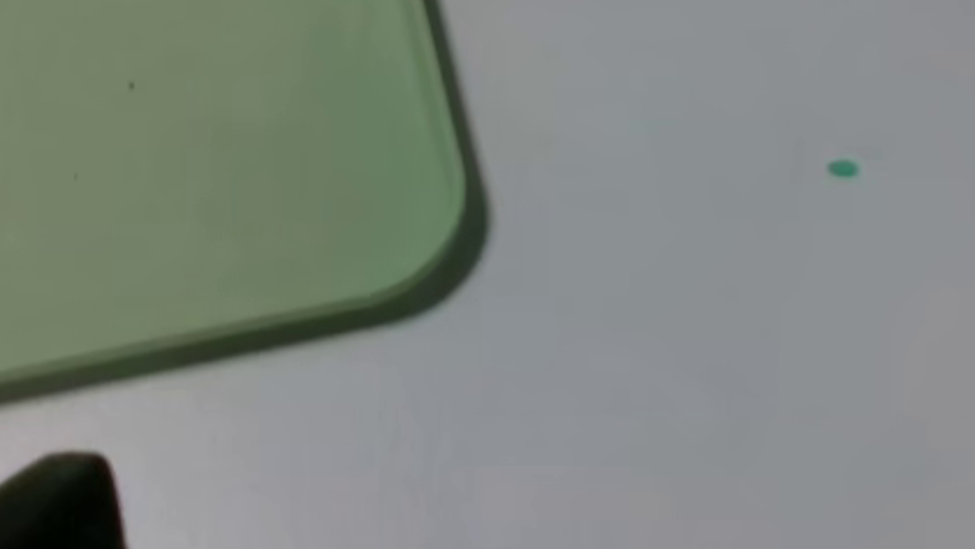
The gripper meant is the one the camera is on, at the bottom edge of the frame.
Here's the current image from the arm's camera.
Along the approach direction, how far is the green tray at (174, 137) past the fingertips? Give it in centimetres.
26.3 centimetres

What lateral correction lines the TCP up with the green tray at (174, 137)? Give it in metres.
0.131 metres left

